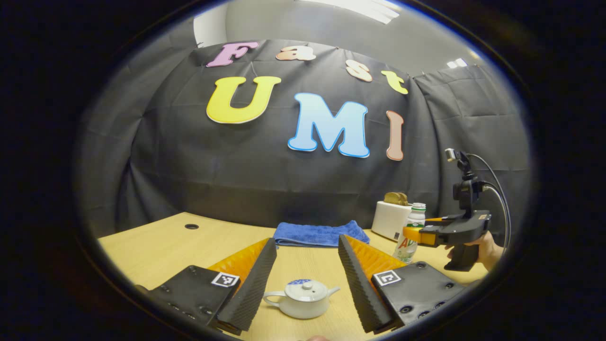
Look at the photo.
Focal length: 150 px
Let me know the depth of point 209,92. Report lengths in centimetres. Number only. 60.6
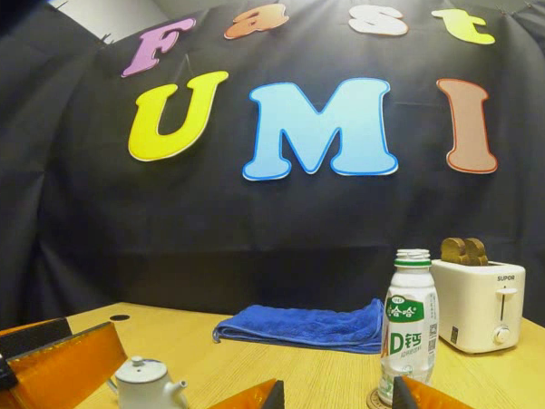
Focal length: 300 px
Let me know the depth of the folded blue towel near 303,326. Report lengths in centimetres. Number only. 50.4
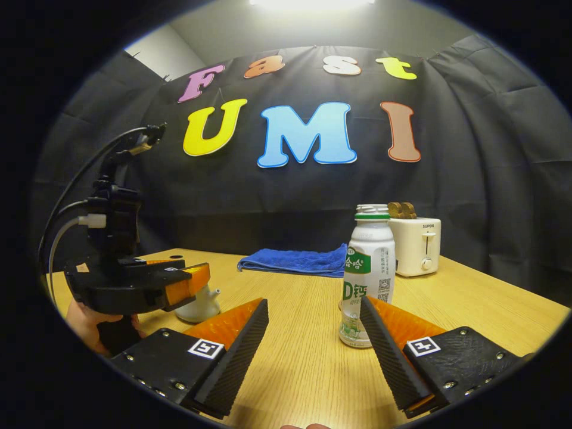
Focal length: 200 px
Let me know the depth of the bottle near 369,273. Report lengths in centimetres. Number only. 16.5
